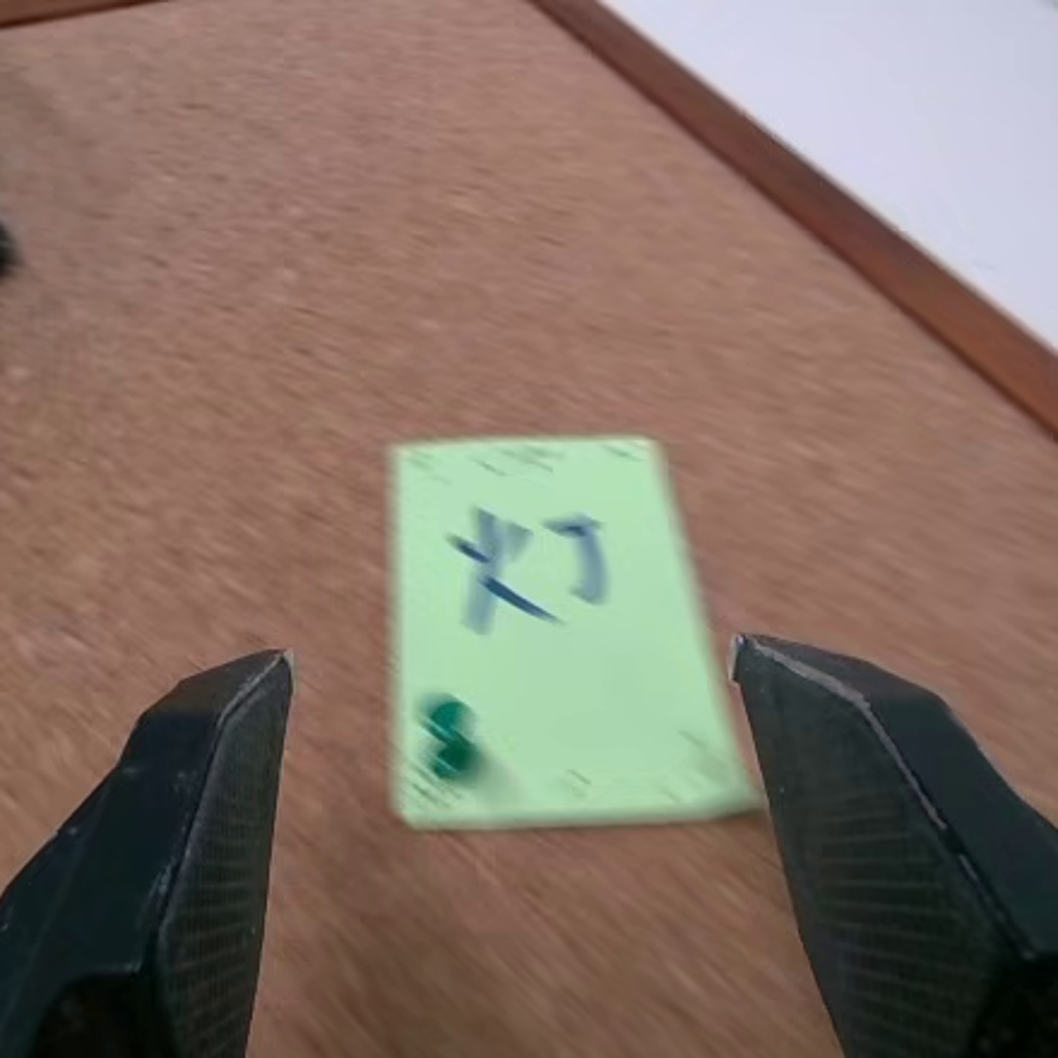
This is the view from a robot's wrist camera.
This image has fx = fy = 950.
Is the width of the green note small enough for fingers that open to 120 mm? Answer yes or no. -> yes
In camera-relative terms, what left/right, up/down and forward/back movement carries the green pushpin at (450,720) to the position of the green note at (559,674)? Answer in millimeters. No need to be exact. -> right: 17 mm; up: 5 mm; forward: 12 mm
